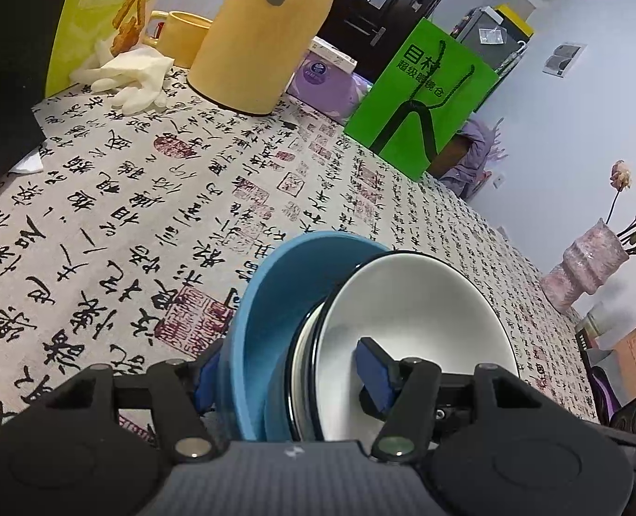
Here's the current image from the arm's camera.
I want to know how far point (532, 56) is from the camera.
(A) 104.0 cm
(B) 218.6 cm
B
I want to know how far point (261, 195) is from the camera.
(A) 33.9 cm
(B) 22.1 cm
A
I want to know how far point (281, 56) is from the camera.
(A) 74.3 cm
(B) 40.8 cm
B
